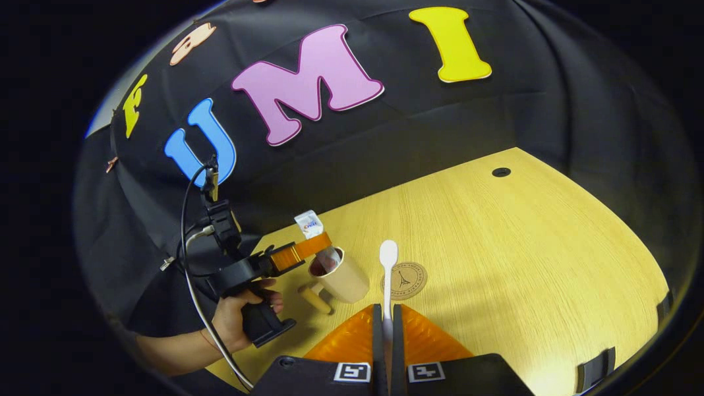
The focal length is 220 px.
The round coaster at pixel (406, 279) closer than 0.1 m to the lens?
no

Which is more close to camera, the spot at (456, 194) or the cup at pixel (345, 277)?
the cup at pixel (345, 277)

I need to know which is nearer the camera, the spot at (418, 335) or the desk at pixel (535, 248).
the spot at (418, 335)

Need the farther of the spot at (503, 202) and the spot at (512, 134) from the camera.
the spot at (512, 134)

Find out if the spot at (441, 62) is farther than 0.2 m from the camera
yes

